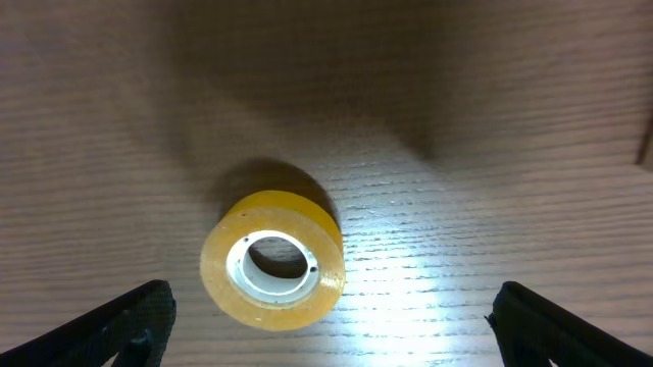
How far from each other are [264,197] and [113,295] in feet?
0.30

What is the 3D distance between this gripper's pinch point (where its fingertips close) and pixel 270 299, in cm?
4.5

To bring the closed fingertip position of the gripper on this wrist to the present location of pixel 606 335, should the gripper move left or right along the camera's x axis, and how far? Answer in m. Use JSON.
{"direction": "right", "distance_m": 0.056}

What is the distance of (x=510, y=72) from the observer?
4.83 inches

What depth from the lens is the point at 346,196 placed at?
5.42 inches

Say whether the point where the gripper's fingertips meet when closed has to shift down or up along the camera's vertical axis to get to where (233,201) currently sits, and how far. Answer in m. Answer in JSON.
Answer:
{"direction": "up", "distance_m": 0.026}

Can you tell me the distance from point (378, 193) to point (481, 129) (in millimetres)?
47

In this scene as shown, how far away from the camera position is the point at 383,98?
0.414 feet

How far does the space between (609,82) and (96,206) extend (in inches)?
8.33

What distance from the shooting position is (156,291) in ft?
0.30

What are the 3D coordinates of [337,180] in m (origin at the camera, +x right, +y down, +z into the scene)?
(0.004, -0.001, 0.136)

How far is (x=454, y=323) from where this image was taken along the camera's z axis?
0.507 feet

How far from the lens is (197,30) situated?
12.0 cm

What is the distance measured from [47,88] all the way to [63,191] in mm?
42

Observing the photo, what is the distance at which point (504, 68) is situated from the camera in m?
0.12

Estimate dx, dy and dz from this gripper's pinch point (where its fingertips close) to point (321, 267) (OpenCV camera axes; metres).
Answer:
(-0.001, -0.002, 0.029)

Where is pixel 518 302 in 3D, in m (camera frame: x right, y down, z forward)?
(0.048, 0.030, 0.083)

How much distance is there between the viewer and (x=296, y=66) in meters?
0.12

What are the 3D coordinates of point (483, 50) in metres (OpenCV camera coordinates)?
(0.057, -0.049, 0.121)

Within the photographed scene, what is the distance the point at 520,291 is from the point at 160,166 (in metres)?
0.13

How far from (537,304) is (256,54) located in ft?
0.38

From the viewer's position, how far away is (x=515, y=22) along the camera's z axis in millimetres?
118
